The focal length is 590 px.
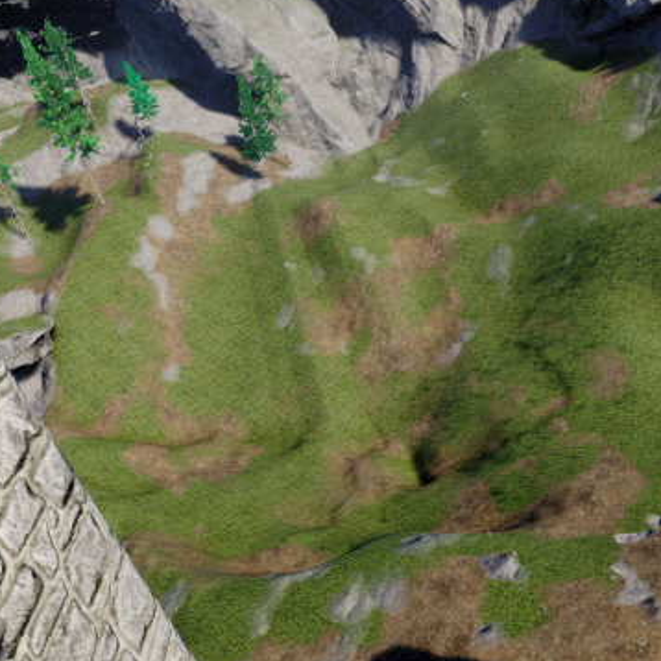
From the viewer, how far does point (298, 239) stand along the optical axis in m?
60.3

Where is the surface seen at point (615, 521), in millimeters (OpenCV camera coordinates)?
(12996, 8920, 27406)

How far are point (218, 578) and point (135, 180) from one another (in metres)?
51.0

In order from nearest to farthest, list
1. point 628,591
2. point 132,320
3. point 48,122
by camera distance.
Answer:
1. point 628,591
2. point 132,320
3. point 48,122

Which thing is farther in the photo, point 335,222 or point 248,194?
point 248,194

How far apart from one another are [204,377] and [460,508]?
25.8 m

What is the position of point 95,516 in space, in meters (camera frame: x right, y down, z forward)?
(-2.41, 1.90, 5.66)

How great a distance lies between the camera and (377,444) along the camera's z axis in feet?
144

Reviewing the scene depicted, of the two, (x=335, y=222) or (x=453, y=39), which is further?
(x=453, y=39)

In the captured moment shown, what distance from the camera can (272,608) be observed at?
84.5ft

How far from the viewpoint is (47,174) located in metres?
71.1

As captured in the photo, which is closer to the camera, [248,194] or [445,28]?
[248,194]

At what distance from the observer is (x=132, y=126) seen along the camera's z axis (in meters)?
73.7

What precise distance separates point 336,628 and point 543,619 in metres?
8.15

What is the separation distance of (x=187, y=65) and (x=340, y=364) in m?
49.9

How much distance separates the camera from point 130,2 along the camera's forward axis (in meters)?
78.7

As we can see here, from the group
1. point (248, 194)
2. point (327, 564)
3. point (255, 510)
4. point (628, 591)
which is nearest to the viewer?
point (628, 591)

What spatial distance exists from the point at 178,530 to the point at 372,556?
14115 millimetres

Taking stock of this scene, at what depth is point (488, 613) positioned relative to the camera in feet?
74.0

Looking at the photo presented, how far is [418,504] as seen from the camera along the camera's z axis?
1415 inches

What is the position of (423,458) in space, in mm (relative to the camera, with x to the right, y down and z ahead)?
(6466, 9258, 41584)

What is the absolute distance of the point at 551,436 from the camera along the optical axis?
36095 mm

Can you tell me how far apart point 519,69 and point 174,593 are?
64774 mm
